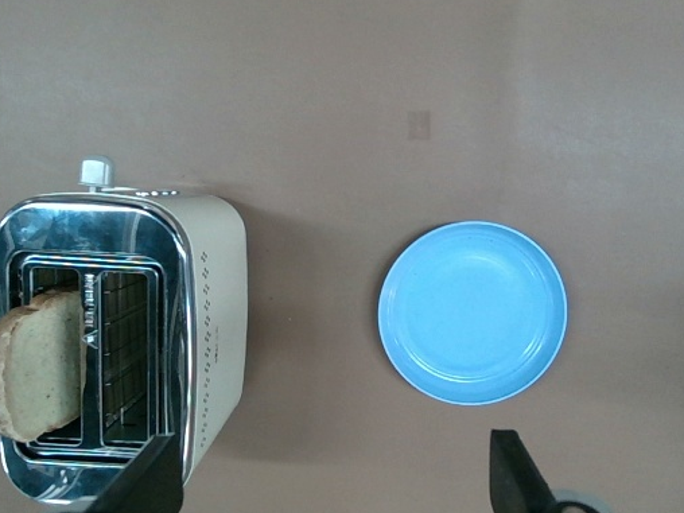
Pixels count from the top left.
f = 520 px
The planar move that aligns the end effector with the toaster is 15.0 centimeters to the left and 3.3 centimeters up.
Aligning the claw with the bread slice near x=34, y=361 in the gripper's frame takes 23.3 centimeters to the left and 3.8 centimeters down.
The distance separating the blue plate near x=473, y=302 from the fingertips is 41.6 centimeters.
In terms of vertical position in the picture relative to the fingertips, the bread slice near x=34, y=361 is further up.
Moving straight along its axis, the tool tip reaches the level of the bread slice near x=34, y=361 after 20.5 centimeters.
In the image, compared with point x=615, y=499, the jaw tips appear higher.
